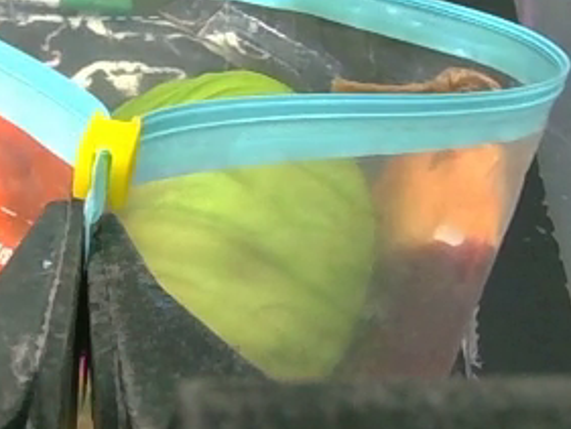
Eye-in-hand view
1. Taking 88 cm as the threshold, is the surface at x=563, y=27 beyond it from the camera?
no
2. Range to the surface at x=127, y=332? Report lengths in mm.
Its depth is about 94 mm.
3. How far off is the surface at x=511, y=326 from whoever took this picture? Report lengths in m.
That's 0.45 m.
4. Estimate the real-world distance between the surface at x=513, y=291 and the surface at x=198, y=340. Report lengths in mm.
Somewhere around 379 mm.
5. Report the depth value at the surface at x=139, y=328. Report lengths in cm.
Roughly 9 cm from the viewpoint.
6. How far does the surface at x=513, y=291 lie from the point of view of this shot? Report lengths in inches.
Estimated at 18 in.
